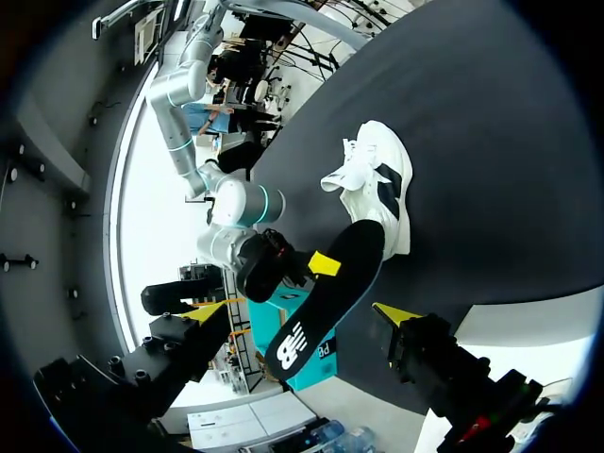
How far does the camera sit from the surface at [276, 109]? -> 100.9 in
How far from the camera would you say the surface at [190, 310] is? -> 70.6 in
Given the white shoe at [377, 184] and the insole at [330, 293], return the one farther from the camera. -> The white shoe
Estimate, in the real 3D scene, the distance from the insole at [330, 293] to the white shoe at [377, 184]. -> 7.9 in
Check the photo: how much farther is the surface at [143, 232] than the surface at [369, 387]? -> 79.8 in
